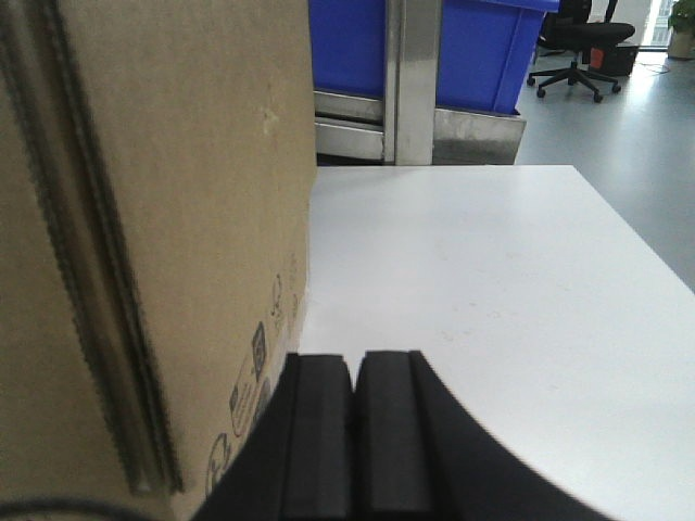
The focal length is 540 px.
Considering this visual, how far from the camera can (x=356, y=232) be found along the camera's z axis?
0.551 metres

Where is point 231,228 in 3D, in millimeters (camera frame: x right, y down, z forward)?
(-39, -4, 179)

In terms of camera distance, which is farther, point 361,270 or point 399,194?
point 399,194

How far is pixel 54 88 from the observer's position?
0.091 m

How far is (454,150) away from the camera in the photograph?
745 mm

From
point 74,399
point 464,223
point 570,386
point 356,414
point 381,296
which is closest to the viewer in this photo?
point 356,414

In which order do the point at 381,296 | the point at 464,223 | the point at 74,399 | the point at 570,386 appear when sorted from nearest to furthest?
the point at 74,399, the point at 570,386, the point at 381,296, the point at 464,223

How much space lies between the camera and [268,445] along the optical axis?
0.262ft

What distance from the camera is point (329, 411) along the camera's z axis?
0.088m

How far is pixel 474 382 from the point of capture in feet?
1.190

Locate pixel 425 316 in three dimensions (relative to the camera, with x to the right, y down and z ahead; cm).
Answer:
(6.1, 5.9, 42.7)

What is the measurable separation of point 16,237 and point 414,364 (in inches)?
3.09

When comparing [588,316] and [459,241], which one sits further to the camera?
[459,241]

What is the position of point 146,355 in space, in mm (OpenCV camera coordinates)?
(-44, 25, 118)

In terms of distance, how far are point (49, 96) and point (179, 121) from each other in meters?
0.041

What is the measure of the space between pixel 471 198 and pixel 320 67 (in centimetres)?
26.7

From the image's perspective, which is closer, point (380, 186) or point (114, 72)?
point (114, 72)

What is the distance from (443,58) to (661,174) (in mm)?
2085

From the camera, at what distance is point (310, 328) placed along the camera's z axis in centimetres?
41.8

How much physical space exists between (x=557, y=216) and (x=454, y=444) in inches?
21.23

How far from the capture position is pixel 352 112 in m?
0.712

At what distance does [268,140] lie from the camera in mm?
232

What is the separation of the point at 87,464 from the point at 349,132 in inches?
23.56
